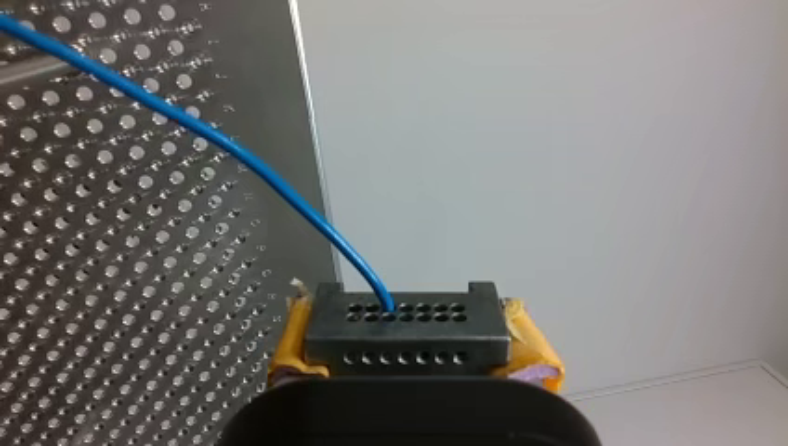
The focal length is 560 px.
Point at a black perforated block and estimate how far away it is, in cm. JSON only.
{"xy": [409, 322], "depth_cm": 11.6}
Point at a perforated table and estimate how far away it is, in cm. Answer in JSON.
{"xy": [112, 279], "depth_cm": 39.5}
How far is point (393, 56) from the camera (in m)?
0.865
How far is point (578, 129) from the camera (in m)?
1.082
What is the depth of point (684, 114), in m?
1.117
